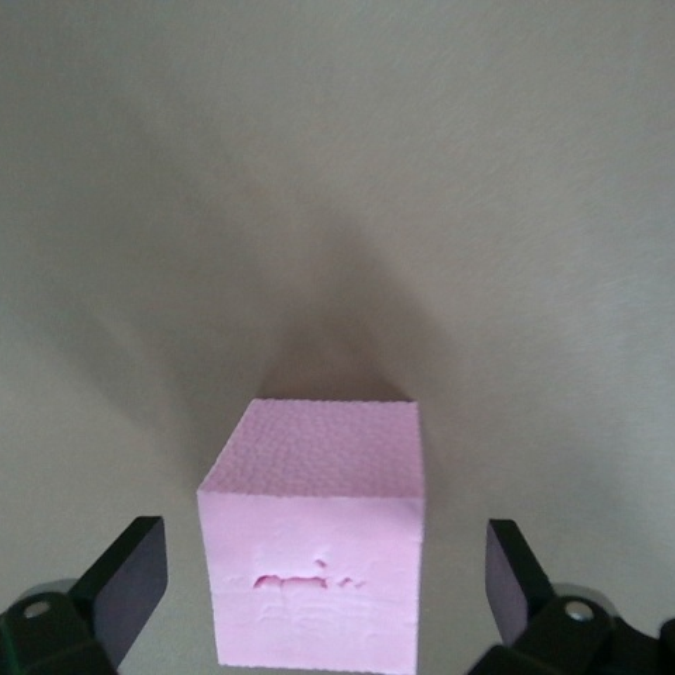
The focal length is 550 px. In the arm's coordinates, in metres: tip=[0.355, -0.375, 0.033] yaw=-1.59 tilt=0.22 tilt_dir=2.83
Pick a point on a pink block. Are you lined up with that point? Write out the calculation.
Pink block: at (315, 535)
Spot straight below the gripper: (326, 549)
Gap right in the picture ~ 0.000 m
Gap up in the picture ~ 0.018 m
Picture right, in the arm's axes = (cos(yaw), sin(yaw)) = (cos(-1.59), sin(-1.59)) = (-0.019, -1.000)
Picture up, in the arm's axes = (-sin(yaw), cos(yaw)) = (1.000, -0.019)
Move = gap right * picture right + gap up * picture up = 0.000 * (-0.019, -1.000) + 0.018 * (1.000, -0.019) = (0.018, 0.000) m
New position = tip + move = (0.355, -0.375) + (0.018, 0.000) = (0.373, -0.375) m
Length of the move = sqrt(0.018**2 + 0.000**2) = 0.018 m
Lined up (within 0.02 m)? 0.018 < 0.02, so yes
